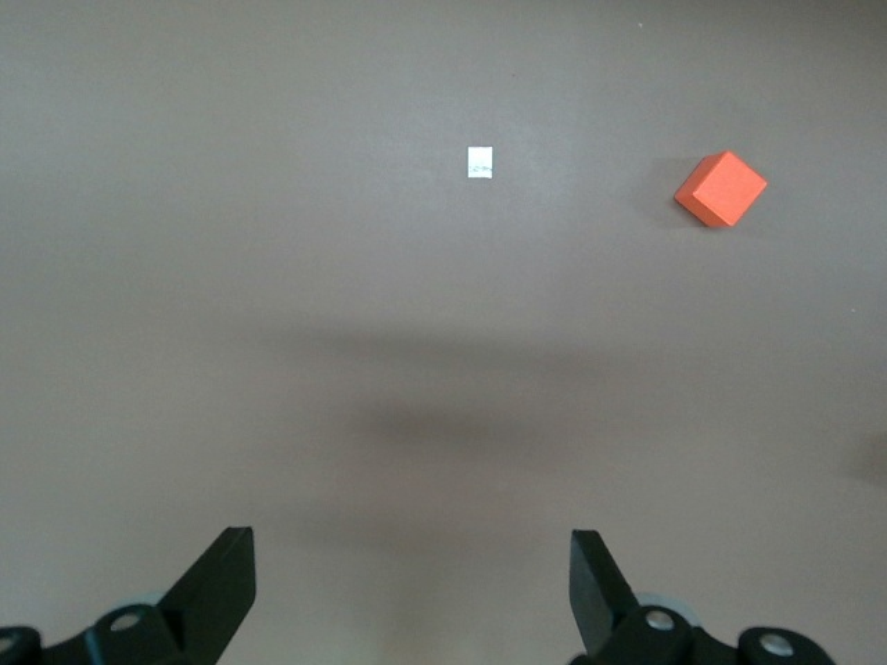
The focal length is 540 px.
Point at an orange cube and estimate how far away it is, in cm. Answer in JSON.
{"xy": [721, 189], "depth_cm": 48.6}
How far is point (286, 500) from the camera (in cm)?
61.6
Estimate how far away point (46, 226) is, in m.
0.559
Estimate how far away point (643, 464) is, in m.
0.591
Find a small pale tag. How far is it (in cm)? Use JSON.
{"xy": [481, 162], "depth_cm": 53.1}
